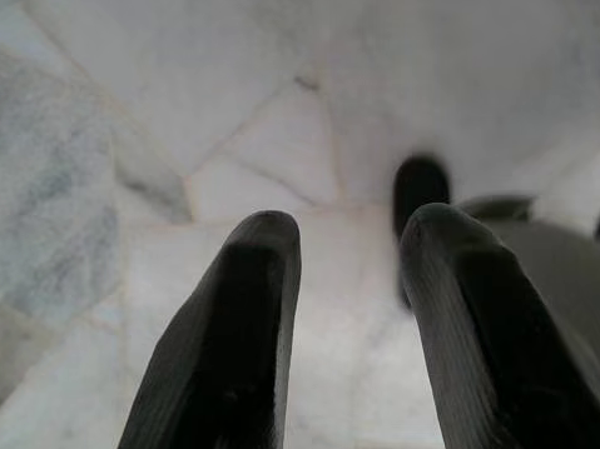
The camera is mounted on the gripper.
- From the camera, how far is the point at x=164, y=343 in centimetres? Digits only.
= 7.7
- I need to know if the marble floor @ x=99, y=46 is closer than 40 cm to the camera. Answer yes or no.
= no
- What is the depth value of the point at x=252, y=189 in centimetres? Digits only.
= 66.0
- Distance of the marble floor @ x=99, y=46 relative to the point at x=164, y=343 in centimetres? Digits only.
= 67.4
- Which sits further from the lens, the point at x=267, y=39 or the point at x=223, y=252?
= point at x=267, y=39
